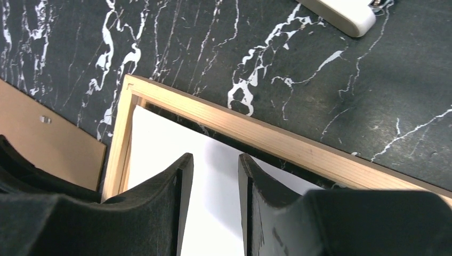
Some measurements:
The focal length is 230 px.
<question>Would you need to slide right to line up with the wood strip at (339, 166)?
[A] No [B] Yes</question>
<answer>B</answer>
